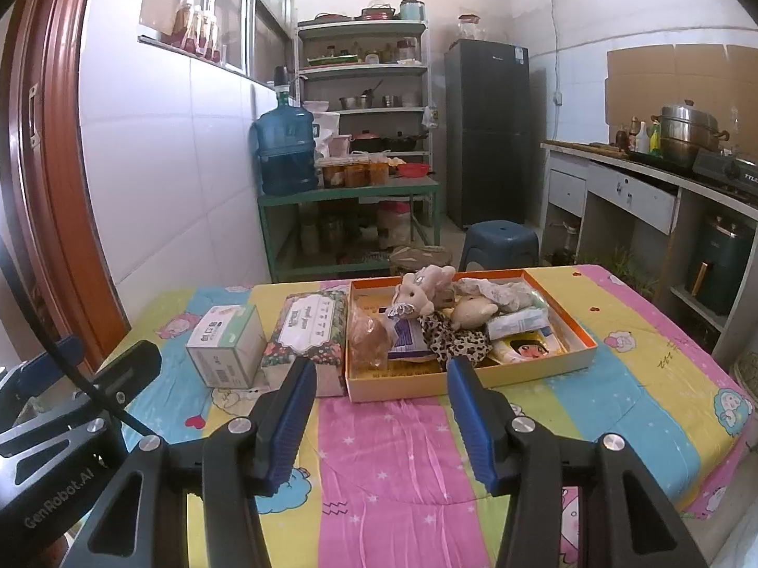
Q: Would rotating the camera to the left push the small adhesive-bandage box at (229, 345) further from the centre of view?
[A] yes
[B] no
A: B
Q: Which way, right or left in the camera's view, would the floral tissue pack move if kicked on the side turned toward the leopard-print plush?
[A] left
[B] right
A: A
Q: If a text caption were centered exactly between the floral tissue pack and the leopard-print plush, on which side of the caption would the leopard-print plush be: right or left?
[A] right
[B] left
A: A
